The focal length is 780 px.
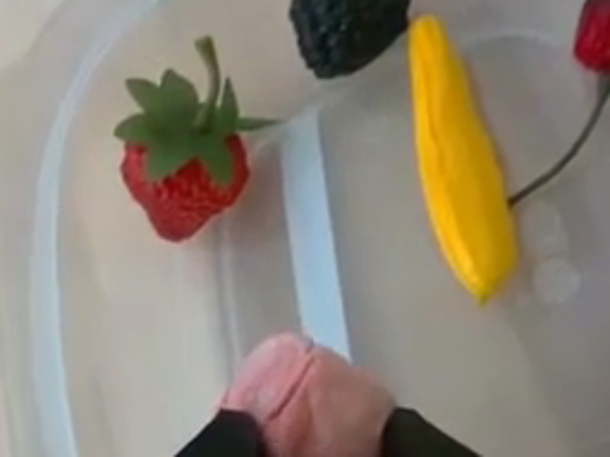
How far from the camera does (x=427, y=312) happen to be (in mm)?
176

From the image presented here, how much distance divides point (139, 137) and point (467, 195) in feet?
0.253

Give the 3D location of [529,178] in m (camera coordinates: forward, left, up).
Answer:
(0.170, -0.047, 0.010)

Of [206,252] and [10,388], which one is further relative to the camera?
[10,388]

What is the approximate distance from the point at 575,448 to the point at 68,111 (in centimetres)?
18.9

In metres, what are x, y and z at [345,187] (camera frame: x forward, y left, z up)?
(0.193, -0.009, 0.010)

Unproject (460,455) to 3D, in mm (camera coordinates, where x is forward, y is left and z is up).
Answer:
(88, -18, -26)

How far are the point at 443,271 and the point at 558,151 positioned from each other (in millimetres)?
34

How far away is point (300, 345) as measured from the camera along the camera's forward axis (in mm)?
105

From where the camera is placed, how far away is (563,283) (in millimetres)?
162

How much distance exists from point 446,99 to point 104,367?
0.126 m

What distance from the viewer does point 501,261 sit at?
6.18 inches

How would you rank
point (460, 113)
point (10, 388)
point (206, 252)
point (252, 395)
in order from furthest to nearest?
point (10, 388) → point (206, 252) → point (460, 113) → point (252, 395)

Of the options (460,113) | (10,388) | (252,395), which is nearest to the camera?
(252,395)

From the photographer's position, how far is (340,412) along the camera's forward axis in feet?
0.318

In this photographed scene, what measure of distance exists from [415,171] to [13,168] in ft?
0.505

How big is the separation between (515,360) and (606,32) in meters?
0.065

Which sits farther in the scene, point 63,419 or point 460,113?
point 63,419

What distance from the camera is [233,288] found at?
0.205 meters

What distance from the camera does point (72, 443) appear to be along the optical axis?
0.227 m

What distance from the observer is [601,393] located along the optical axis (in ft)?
0.503

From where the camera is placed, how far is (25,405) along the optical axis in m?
0.242

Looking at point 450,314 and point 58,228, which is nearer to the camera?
point 450,314
